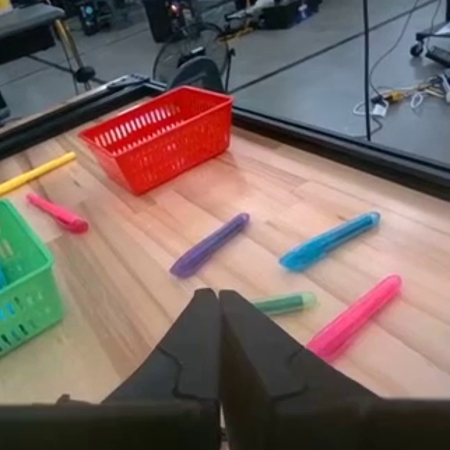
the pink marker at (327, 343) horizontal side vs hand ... Right
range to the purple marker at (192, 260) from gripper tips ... 24.8 cm
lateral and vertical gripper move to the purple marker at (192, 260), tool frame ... Right: 0.4 cm and down: 9.0 cm
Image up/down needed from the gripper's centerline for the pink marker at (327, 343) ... Down
